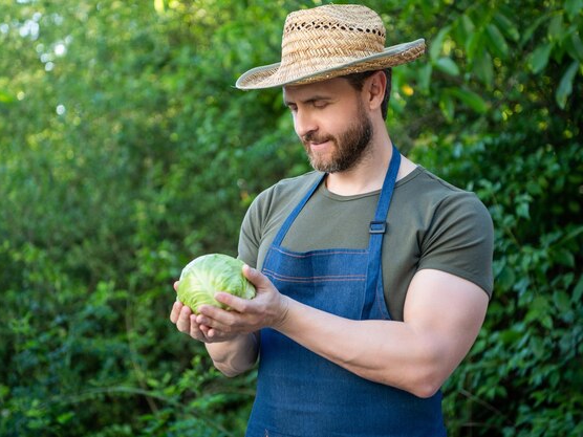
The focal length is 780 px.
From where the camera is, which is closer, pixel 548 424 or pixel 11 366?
pixel 548 424

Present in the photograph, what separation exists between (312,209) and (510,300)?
8.39ft

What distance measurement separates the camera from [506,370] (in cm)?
427

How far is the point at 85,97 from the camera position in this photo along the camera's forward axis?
7.85 metres

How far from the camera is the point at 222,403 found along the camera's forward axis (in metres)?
6.12

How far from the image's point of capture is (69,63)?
8.53 meters

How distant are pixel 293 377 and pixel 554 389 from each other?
7.57 ft

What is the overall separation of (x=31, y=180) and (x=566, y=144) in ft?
15.6

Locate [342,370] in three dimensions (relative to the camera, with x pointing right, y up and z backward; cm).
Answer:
(16, -48, -247)

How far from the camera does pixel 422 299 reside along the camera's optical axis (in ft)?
7.49

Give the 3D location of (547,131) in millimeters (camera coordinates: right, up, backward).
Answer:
(1619, 550, -4932)

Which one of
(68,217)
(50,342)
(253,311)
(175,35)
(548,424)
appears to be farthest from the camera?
(175,35)

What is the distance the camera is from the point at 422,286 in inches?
90.8

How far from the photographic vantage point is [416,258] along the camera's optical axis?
2.40 metres

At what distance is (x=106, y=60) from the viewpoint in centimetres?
866

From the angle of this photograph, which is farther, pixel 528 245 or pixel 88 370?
pixel 88 370

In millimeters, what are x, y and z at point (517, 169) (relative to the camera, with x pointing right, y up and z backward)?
(1317, 287, -4553)

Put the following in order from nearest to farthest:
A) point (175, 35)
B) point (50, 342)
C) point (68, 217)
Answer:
point (50, 342)
point (68, 217)
point (175, 35)

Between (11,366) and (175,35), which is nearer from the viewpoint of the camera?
(11,366)

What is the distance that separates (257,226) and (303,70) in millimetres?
646

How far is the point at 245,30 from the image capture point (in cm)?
641

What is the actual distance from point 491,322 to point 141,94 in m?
4.63

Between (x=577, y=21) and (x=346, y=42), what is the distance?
1.64 m
